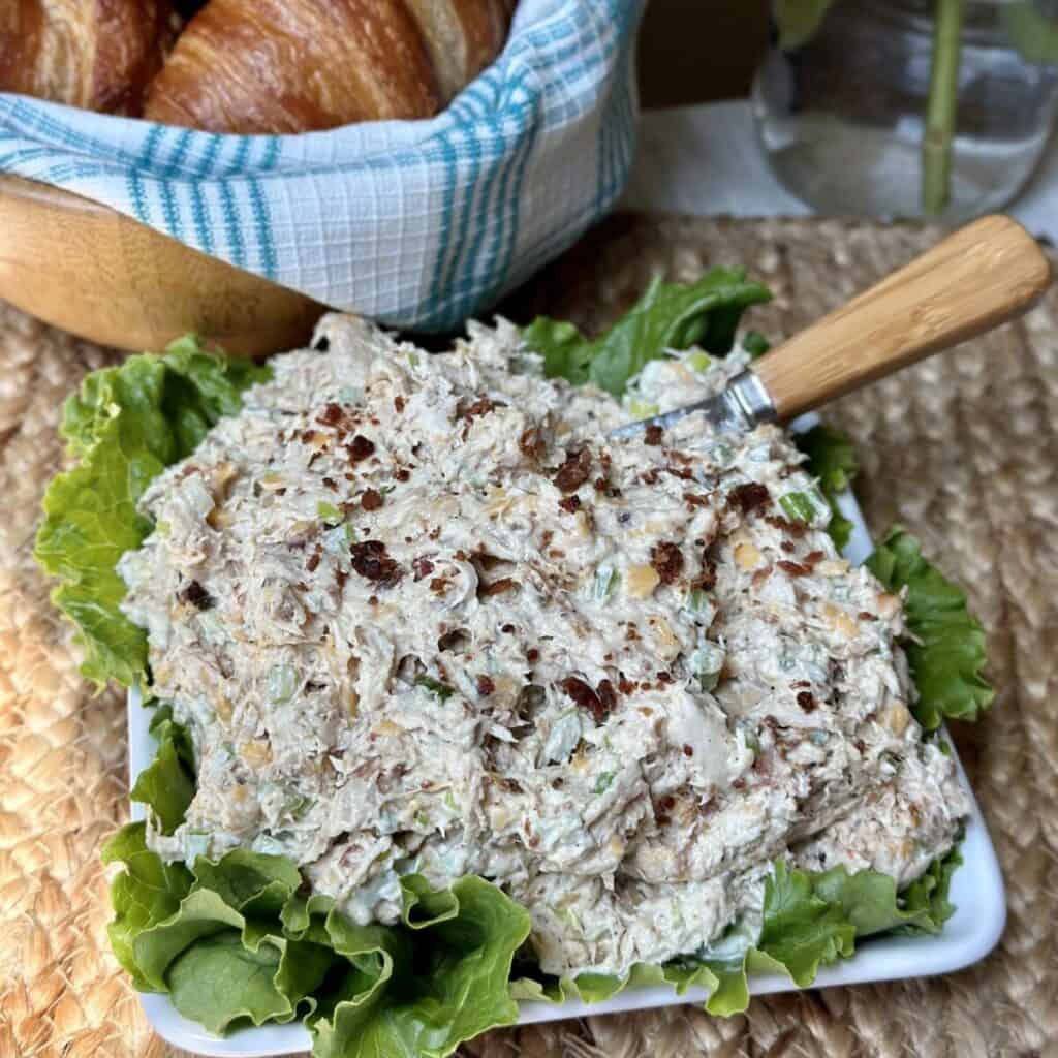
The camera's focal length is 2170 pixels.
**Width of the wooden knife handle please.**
0.8 inches.

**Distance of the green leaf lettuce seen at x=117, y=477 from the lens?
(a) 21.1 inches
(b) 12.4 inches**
(a) 21.1 inches

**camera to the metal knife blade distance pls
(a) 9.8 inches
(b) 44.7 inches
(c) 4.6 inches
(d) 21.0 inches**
(d) 21.0 inches

